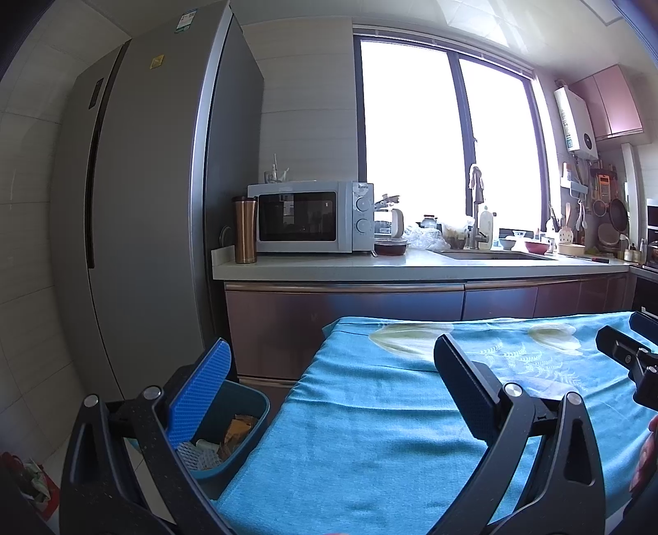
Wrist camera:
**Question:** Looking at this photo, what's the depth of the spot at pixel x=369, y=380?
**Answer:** 31 cm

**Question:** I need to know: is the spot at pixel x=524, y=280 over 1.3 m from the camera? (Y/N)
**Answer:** N

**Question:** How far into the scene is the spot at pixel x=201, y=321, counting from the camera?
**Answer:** 63 cm

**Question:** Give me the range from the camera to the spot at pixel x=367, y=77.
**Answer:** 120 cm

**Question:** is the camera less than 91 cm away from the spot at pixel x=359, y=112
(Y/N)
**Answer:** N

